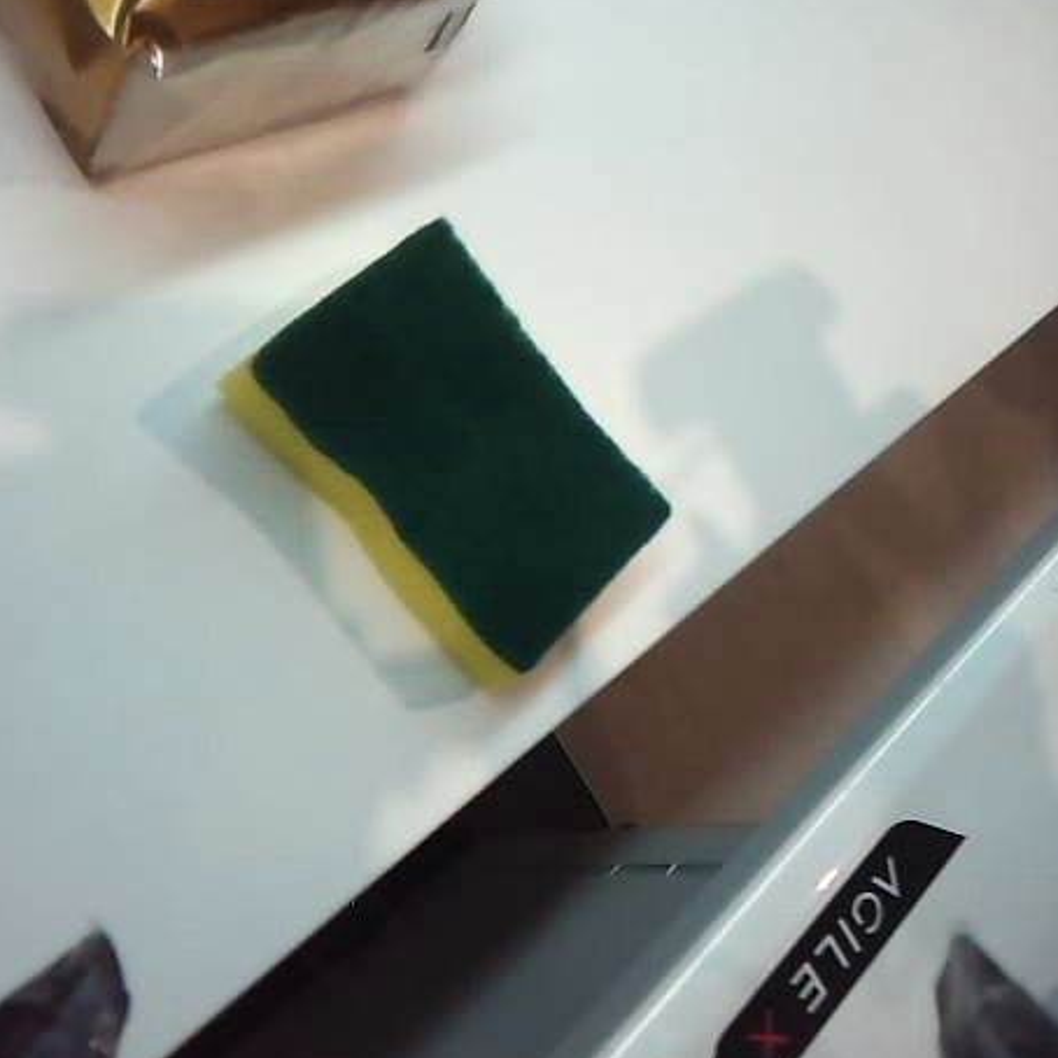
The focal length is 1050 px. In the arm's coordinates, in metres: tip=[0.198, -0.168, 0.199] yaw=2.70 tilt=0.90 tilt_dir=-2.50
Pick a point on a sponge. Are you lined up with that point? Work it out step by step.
Sponge: at (406, 395)
Spot straight below the gripper: (185, 880)
Error right in the image ≈ 0.031 m
Error up in the image ≈ 0.115 m
Image right, in the arm's axes = (cos(yaw), sin(yaw)) = (cos(2.70), sin(2.70)) = (-0.904, 0.427)
Image up, in the arm's axes = (-sin(yaw), cos(yaw)) = (-0.427, -0.904)
Move = error right × image right + error up × image up = 0.031 × (-0.904, 0.427) + 0.115 × (-0.427, -0.904) = (-0.077, -0.091) m
Goal = tip + move = (0.198, -0.168) + (-0.077, -0.091) = (0.121, -0.259) m
Distance to move = √((-0.077)² + (-0.091)²) = 0.119 m
Lined up (within 0.02 m)? 0.119 ≥ 0.02, so no
